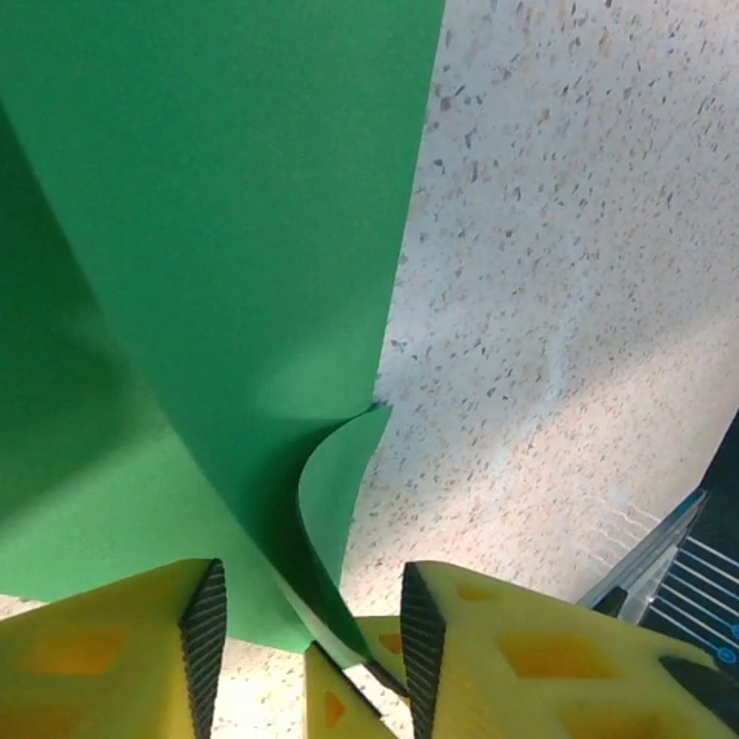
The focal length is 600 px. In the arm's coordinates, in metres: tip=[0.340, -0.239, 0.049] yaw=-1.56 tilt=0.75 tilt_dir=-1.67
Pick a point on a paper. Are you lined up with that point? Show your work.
Paper: pixel (108, 250)
Going straight down, the gripper lands at: (194, 480)
Offset right in the image ≈ -0.008 m
Offset up in the image ≈ 0.048 m
Image right, in the arm's axes = (cos(yaw), sin(yaw)) = (cos(-1.56), sin(-1.56)) = (0.011, -1.000)
Image up, in the arm's axes = (-sin(yaw), cos(yaw)) = (1.000, 0.011)
Move = offset right * image right + offset up * image up = -0.008 * (0.011, -1.000) + 0.048 * (1.000, 0.011) = (0.048, 0.009) m
New position = tip + move = (0.340, -0.239) + (0.048, 0.009) = (0.388, -0.230) m
Length of the move = sqrt(0.048^2 + 0.009^2) = 0.049 m
Lined up (within 0.02 m)? 0.049 >= 0.02, so no
